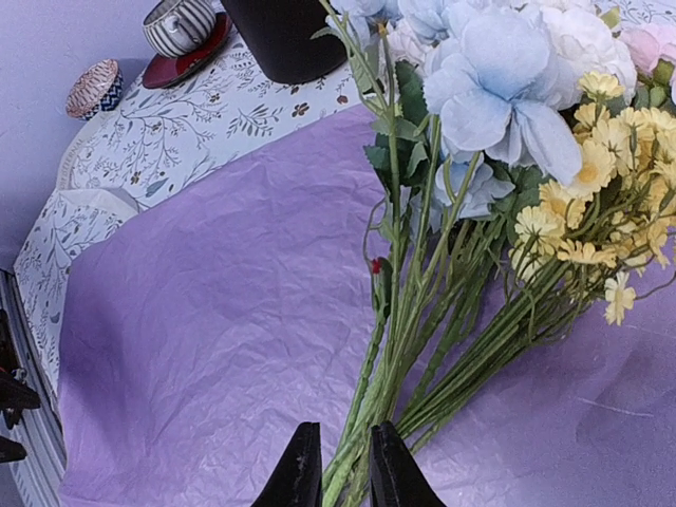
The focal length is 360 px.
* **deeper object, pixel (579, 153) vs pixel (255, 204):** pixel (255, 204)
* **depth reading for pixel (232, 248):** 262 mm
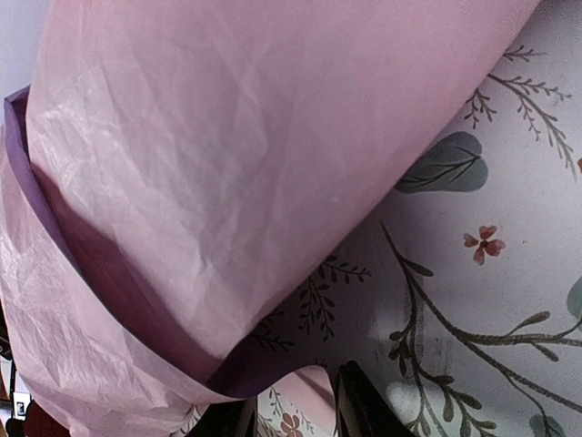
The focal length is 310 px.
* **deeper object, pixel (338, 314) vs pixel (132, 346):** pixel (338, 314)
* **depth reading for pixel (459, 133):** 83 mm
